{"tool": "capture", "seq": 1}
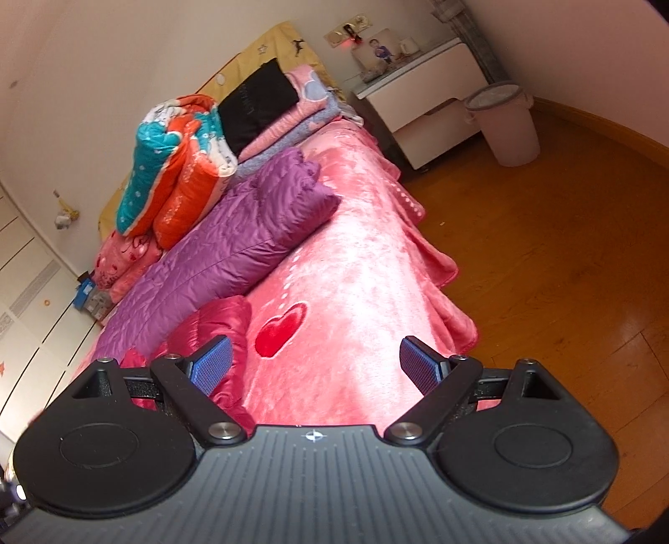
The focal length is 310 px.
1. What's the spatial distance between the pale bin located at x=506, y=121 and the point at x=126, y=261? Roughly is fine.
177 centimeters.
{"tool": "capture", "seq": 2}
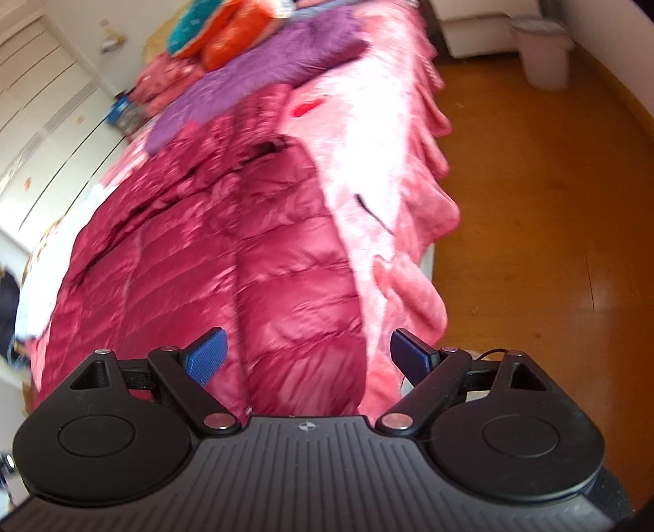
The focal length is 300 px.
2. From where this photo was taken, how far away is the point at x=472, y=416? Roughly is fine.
5 centimeters.
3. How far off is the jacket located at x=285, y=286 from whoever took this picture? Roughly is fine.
21 centimeters.
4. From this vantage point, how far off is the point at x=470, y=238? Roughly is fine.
65 centimeters.
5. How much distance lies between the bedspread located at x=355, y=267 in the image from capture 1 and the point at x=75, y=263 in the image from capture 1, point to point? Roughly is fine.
287 centimeters.
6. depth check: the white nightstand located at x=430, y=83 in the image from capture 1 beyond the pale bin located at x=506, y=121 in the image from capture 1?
Yes.
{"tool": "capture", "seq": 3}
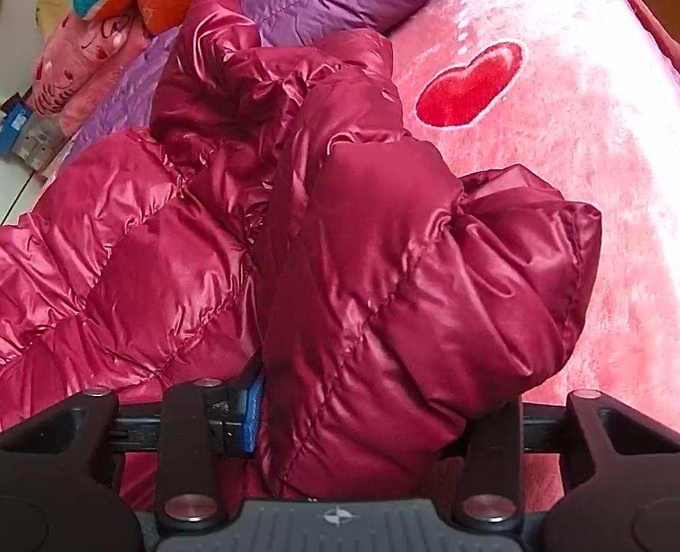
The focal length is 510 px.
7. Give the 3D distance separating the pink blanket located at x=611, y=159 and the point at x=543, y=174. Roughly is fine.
3 centimeters.
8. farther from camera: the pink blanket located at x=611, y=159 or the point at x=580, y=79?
The point at x=580, y=79.
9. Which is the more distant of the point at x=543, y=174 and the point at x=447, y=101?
The point at x=447, y=101.
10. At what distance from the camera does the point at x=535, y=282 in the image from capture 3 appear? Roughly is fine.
8 centimeters.
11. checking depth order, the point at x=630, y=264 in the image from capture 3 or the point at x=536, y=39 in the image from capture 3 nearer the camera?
The point at x=630, y=264 in the image from capture 3.
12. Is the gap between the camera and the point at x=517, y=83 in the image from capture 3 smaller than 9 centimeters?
No.
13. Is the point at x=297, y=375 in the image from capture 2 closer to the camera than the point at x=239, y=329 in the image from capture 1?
Yes.
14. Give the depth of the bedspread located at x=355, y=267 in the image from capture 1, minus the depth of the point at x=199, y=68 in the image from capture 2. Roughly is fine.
-100 centimeters.
